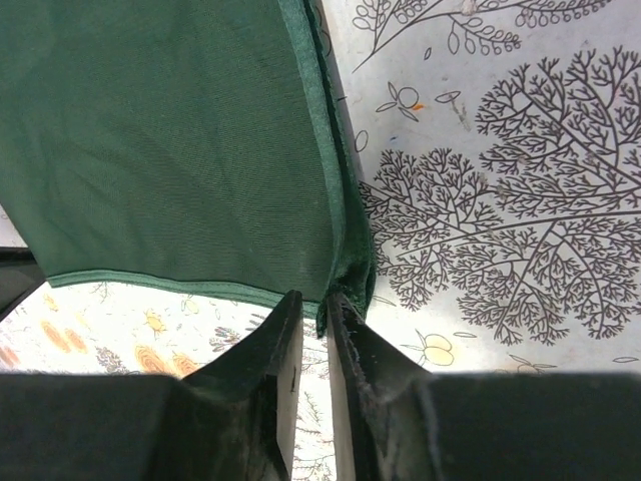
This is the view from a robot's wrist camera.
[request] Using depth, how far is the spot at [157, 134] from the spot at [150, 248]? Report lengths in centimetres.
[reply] Just about 7 centimetres.
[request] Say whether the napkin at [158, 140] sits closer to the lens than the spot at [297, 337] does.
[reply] No.
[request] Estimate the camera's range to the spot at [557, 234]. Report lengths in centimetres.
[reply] Roughly 12 centimetres from the viewpoint.
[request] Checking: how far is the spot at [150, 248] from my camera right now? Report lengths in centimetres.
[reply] I'd say 22 centimetres.
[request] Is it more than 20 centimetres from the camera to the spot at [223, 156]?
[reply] No.
